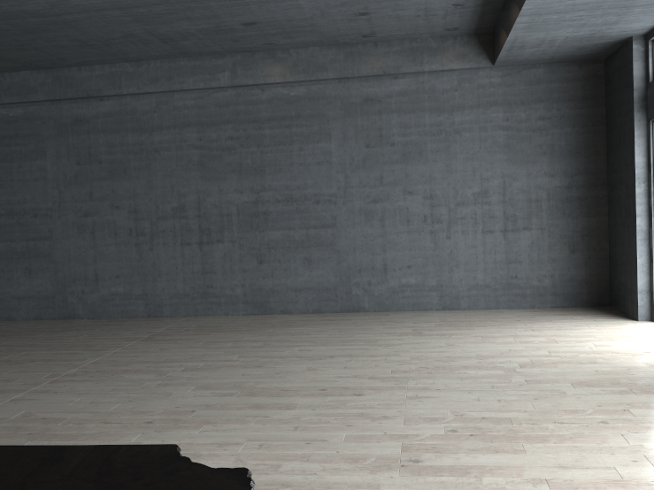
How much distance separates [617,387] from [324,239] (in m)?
6.61

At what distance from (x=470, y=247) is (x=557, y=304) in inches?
63.8

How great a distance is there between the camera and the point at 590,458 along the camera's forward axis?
16.8ft

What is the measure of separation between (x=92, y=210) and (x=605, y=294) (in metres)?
8.57

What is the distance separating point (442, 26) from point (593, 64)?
2.49 metres

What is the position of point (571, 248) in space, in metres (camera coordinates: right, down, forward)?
(3.82, 0.07, 12.50)

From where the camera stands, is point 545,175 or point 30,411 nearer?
point 30,411

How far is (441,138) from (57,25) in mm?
6011

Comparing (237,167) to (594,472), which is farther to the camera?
(237,167)

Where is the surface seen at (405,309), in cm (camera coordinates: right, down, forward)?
(128, 105, 1285)

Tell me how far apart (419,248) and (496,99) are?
263cm

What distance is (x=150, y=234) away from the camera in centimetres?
1332

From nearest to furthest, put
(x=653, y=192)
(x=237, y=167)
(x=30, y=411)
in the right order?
1. (x=30, y=411)
2. (x=653, y=192)
3. (x=237, y=167)

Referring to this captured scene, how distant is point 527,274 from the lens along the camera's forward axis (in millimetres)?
12597

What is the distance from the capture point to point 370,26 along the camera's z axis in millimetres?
11484

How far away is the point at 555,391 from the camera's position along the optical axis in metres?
6.99

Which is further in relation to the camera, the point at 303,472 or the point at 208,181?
the point at 208,181

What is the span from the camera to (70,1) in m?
9.33

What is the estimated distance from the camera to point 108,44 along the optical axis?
38.4 ft

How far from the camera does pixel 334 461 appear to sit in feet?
17.1

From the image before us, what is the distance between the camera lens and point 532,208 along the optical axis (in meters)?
12.5

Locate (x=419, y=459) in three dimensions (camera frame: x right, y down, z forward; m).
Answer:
(0.61, 1.42, 5.21)

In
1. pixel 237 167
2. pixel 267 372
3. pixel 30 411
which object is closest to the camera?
pixel 30 411
